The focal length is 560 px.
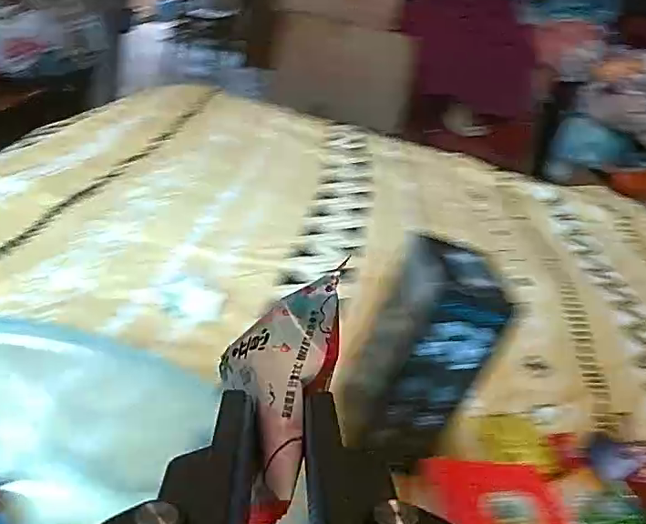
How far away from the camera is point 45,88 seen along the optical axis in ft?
5.231

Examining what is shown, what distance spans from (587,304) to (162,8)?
4.875 metres

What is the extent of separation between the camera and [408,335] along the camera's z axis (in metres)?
0.406

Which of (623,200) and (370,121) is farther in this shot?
(370,121)

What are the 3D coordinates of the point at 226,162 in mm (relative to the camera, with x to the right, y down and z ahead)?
(-168, -175, 962)

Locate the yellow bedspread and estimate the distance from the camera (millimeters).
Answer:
(151, 189), 793 millimeters

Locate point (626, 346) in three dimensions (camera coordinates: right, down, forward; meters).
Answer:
(0.464, 0.126, 0.758)

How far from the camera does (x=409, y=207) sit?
0.998m

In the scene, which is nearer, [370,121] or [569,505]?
[569,505]

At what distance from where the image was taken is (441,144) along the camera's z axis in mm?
1753

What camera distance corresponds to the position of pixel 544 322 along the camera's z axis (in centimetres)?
75.7

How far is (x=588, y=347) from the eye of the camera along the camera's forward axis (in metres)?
0.731

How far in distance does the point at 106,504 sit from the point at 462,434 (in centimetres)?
33.4

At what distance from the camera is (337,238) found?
81.5 centimetres

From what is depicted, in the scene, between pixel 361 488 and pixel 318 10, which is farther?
pixel 318 10

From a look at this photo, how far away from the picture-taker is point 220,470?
0.291ft

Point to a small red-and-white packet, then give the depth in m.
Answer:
(288, 367), 0.126 m

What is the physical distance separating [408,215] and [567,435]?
514 mm

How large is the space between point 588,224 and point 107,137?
1046 millimetres
